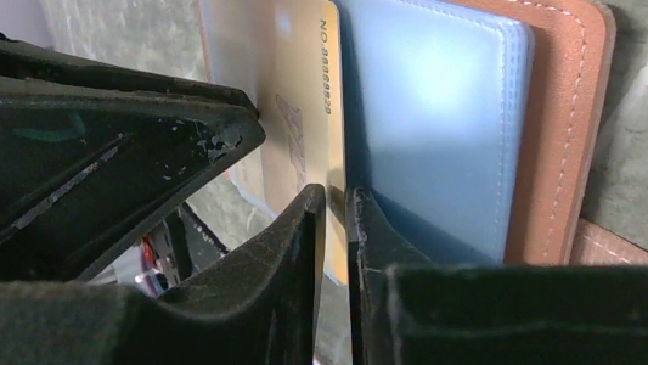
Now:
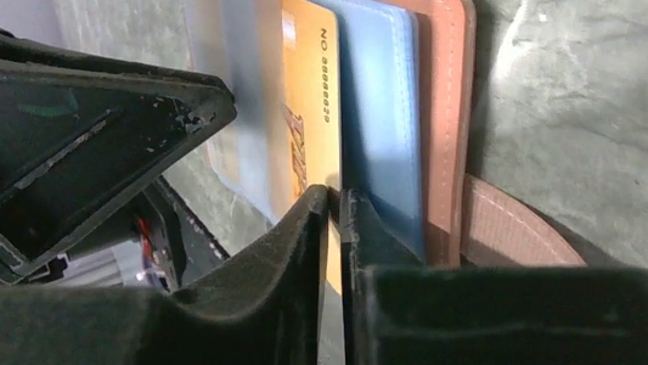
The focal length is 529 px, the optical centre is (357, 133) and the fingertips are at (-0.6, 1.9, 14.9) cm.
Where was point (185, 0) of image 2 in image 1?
out of view
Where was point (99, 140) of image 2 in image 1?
[109, 168]
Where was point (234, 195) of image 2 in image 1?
[252, 207]
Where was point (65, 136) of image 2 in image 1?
[70, 165]
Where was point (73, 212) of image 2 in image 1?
[80, 246]
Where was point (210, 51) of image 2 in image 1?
[231, 54]
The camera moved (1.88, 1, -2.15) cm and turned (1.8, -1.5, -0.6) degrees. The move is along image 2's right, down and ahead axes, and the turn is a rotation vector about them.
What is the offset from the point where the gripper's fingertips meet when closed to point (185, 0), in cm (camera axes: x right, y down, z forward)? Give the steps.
In image 1: out of view, so can't triangulate
Estimated depth ~ 21.2 cm
Right of the camera = (x - centre x) * depth / focal length = (185 - 357) * 21.2 / 529 = -6.9 cm
Down from the camera = (y - centre y) * depth / focal length = (0 - 133) * 21.2 / 529 = -5.3 cm
Offset = (right, down, depth) - fingertips = (-6.9, -5.3, 21.2) - (-0.6, 1.9, 14.9) = (-6.3, -7.2, 6.3) cm
Between the fingers? no
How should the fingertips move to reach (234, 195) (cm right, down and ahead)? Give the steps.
In image 1: (252, 207)
Lens distortion: small
Corrected for the turn = (252, 207) rotated by (-1.8, 1.5, 0.6) degrees = (265, 223)
Shift in x = 265 - 234 = 31 px
Pixels from centre = 265 - 357 = -92 px
Depth = (focal length * move right - pixels from centre * move ahead) / shift = (529 * 1.88 - (-92) * (-2.15)) / 31 = (994.52 - 197.8) / 31 = 796.72 / 31 = 25.7 cm
Right of the camera = (x - centre x) * depth / focal length = (234 - 357) * 25.7 / 529 = -6.0 cm
Down from the camera = (y - centre y) * depth / focal length = (195 - 133) * 25.7 / 529 = 3.0 cm
Offset = (right, down, depth) - fingertips = (-6.0, 3.0, 25.7) - (-0.6, 1.9, 14.9) = (-5.4, 1.1, 10.8) cm
Between the fingers? no
